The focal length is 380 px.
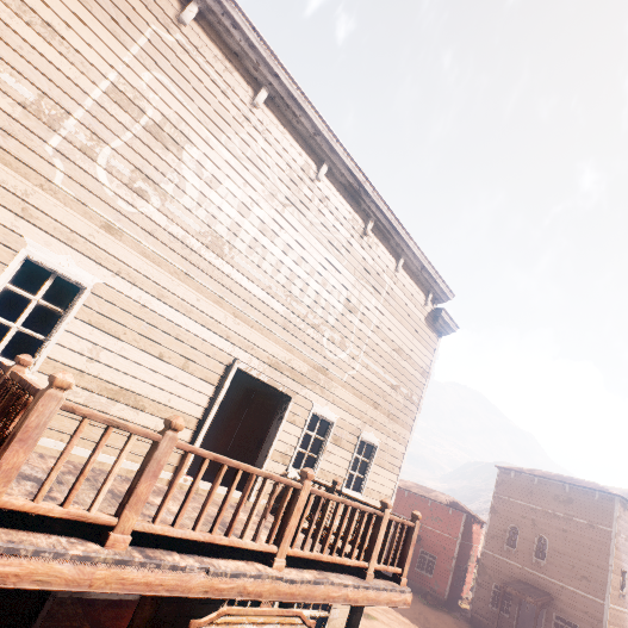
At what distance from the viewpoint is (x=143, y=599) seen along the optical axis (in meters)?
3.81

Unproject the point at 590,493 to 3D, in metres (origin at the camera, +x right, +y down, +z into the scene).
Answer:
(18.30, 11.88, 23.67)

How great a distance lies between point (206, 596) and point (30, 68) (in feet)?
22.5

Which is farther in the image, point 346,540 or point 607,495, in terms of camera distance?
point 607,495

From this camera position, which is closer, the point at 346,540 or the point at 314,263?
the point at 346,540

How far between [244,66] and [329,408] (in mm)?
7544

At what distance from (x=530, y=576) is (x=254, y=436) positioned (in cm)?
2621

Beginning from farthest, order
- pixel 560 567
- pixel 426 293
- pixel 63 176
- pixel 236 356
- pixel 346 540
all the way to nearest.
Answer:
pixel 560 567 > pixel 426 293 > pixel 236 356 > pixel 63 176 > pixel 346 540

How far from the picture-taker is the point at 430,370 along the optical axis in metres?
12.4

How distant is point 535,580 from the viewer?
2358 centimetres

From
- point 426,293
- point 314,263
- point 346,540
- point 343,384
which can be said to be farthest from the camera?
point 426,293

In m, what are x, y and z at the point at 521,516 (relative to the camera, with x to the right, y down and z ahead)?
(15.00, 14.60, 26.15)

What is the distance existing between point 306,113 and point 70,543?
8.38 metres

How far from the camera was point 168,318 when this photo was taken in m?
6.69

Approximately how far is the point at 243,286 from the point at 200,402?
2333mm

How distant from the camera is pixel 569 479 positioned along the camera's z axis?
2565cm

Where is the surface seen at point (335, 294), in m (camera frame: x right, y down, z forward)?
(0.56, -0.47, 9.44)

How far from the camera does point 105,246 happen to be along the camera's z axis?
607 cm

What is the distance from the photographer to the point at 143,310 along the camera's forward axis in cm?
644

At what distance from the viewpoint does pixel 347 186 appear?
9590 millimetres

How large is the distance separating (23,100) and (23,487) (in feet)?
16.1

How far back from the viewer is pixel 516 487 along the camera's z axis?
27.4 m

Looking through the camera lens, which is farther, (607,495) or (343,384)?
(607,495)
